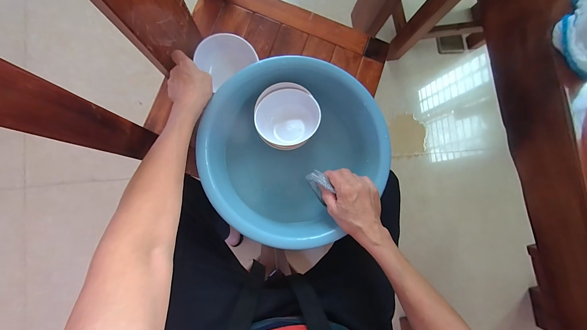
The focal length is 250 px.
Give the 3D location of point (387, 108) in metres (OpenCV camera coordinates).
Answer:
(0.396, -0.238, 1.049)

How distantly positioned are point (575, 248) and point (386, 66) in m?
0.923

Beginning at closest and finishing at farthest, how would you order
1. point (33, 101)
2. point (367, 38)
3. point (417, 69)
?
point (33, 101), point (367, 38), point (417, 69)

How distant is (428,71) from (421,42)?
132 millimetres

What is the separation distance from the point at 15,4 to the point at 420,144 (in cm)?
163.3

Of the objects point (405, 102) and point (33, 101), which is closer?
point (33, 101)

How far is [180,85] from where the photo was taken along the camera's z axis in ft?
1.266

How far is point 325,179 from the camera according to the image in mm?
415

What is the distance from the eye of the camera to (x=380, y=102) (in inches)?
41.39

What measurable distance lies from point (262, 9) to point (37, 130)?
481 mm

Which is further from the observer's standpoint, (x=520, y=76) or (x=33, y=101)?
(x=520, y=76)

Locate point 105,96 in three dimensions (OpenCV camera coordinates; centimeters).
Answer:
(-71.3, -25.9, 94.9)

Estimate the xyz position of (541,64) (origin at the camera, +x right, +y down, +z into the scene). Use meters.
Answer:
(0.283, -0.114, 0.285)

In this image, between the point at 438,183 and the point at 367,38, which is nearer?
the point at 367,38

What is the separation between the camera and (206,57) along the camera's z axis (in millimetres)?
464

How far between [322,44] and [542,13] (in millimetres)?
366

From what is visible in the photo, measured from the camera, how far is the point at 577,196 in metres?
0.266

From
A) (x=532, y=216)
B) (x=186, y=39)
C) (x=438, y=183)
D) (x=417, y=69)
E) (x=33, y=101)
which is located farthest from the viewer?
(x=417, y=69)

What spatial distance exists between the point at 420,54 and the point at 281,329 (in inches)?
48.31

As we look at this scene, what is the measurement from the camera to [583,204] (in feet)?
0.862

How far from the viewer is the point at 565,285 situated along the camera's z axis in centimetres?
29.1

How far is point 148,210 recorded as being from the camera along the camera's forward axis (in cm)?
25.4

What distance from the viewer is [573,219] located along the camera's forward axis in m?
0.272
